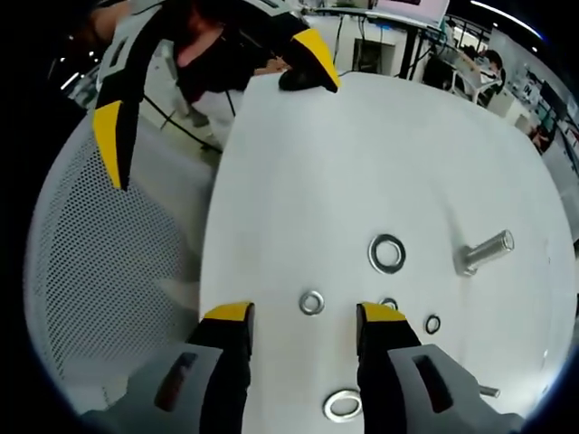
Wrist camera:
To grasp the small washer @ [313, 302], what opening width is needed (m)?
Roughly 0.019 metres.
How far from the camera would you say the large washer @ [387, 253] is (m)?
Roughly 0.144 metres.
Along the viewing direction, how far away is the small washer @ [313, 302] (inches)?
Roughly 5.2 inches.
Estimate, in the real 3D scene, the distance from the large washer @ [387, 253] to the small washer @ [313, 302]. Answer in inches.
Roughly 2.8 inches.
